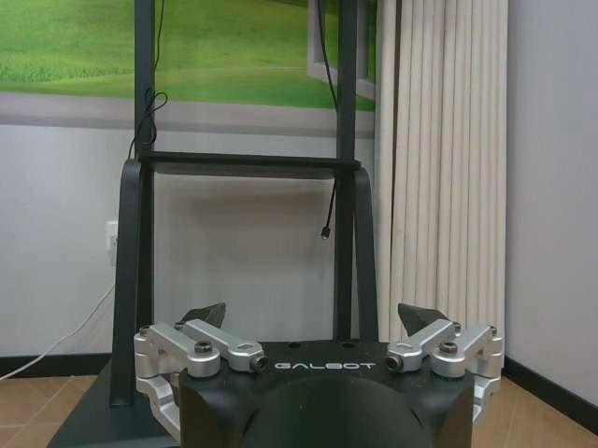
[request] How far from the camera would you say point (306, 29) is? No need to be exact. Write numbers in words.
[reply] One hundred eight centimetres.
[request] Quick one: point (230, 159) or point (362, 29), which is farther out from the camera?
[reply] Point (362, 29).
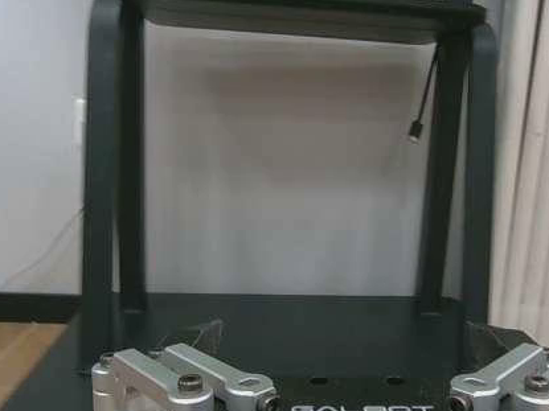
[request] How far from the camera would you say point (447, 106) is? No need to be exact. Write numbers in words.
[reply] Eighty-five centimetres.
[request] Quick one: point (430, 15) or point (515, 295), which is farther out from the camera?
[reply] Point (515, 295).
